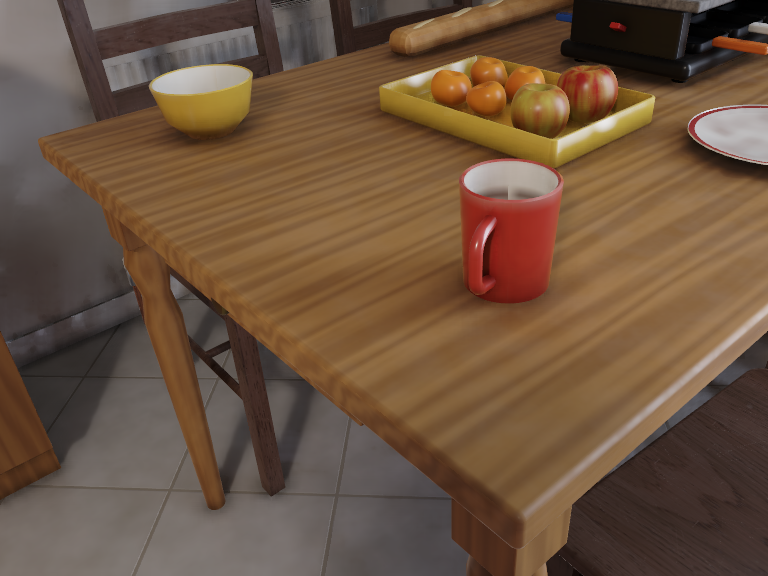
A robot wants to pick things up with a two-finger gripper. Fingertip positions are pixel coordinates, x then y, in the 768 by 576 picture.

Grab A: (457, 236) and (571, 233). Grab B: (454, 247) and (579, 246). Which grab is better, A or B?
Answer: A

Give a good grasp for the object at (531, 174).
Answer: [[454, 223], [568, 215]]

